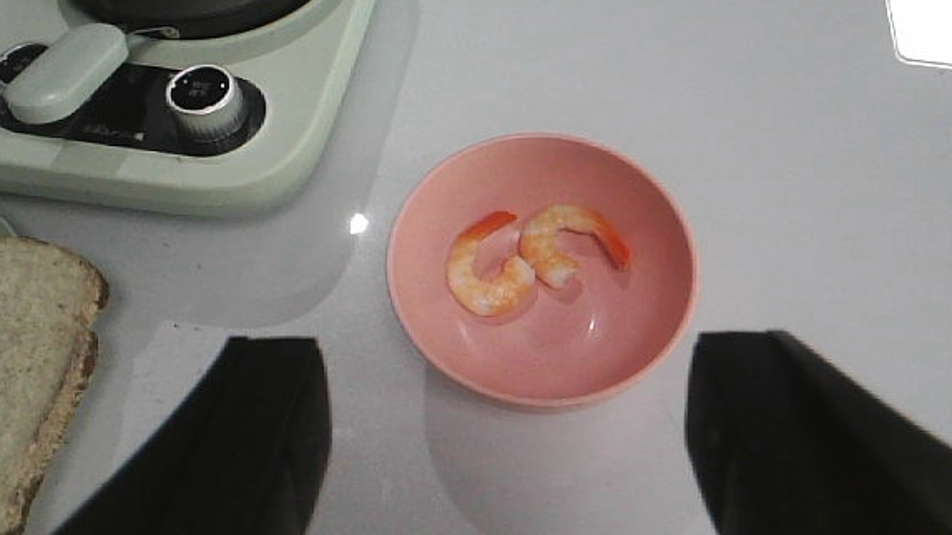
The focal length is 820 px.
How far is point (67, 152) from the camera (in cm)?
38.7
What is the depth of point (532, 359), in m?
0.380
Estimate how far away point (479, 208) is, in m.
0.404
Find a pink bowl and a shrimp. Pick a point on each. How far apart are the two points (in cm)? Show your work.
Pink bowl: at (579, 343), depth ~ 38.4 cm
Shrimp: at (489, 298), depth ~ 39.1 cm
Offset in the image plane ~ 4.7 cm
Depth offset = 39.1 - 38.4 = 0.7 cm
Straight-line distance = sqrt(offset in the image plane**2 + depth offset**2) = sqrt(4.7**2 + 0.7**2) = 4.8 cm
